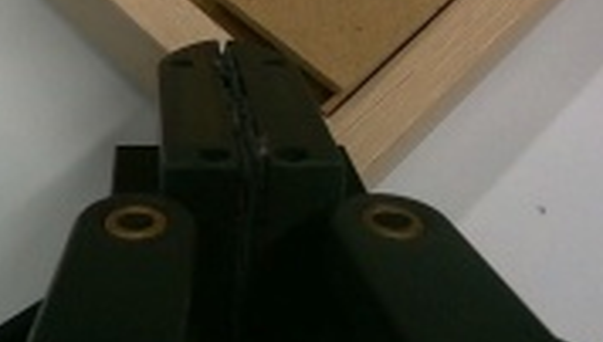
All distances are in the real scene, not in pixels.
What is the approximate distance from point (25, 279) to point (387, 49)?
0.074 m

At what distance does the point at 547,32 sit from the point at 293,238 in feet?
0.330

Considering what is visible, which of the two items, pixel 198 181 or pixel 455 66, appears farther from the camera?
pixel 455 66

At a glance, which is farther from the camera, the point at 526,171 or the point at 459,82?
the point at 526,171

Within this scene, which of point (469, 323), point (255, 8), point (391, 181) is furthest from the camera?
point (391, 181)

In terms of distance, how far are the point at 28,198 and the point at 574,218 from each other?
0.098m

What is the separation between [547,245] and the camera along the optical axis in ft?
0.462

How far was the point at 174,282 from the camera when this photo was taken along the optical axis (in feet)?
0.204

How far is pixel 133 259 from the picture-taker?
0.211 ft

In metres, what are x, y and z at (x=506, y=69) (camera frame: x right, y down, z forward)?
(0.039, -0.020, 0.152)

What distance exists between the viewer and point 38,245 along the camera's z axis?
12.9cm

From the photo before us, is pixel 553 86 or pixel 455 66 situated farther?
pixel 553 86

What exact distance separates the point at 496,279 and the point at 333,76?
1.59 inches

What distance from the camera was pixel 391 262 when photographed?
0.222 feet

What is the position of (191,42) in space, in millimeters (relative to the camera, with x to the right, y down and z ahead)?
(-16, -18, 103)

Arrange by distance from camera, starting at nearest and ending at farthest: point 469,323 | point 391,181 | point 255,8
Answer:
point 469,323, point 255,8, point 391,181

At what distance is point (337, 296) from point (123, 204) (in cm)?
2.2

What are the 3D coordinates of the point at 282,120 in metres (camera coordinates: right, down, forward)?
(-0.002, -0.006, 0.081)

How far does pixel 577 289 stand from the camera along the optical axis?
5.45 inches

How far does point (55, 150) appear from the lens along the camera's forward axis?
0.136m

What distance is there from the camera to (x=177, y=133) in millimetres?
79

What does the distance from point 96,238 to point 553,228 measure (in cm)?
9.8

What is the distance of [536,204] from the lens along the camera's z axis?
0.143 meters
